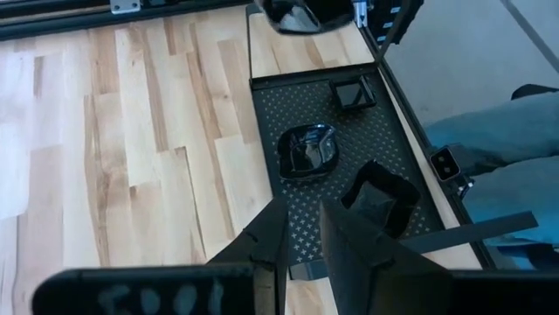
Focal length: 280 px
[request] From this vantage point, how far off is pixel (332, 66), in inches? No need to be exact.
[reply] It's about 20 in away.
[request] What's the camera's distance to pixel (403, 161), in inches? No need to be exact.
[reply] Roughly 18 in from the viewpoint.
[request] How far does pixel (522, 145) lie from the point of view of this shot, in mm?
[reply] 747 mm from the camera.
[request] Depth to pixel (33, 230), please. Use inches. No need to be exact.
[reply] I'd say 15 in.
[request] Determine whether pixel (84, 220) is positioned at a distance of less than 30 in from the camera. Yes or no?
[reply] Yes.
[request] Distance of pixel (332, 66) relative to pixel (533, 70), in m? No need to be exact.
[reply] About 1.72 m.
